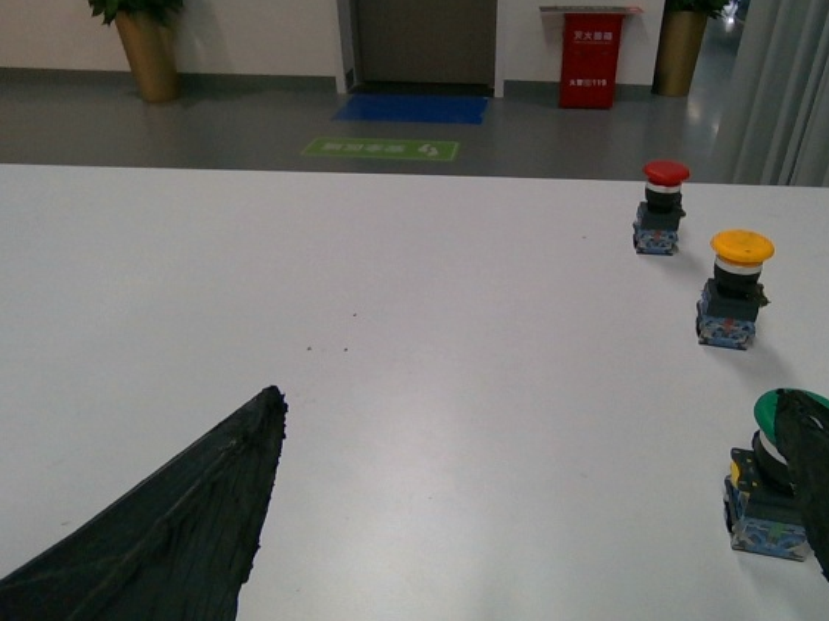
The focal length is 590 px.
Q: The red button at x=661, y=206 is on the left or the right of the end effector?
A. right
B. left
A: A.
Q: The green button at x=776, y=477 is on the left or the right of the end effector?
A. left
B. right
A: B.
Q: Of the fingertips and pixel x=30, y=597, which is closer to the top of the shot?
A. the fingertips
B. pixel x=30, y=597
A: A.
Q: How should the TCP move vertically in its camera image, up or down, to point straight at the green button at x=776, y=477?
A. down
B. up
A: A.
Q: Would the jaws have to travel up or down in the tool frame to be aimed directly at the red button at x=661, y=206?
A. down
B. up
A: A.
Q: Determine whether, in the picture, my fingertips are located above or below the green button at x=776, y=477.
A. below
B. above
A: B.
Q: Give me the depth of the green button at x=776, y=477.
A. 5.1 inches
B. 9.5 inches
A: B.
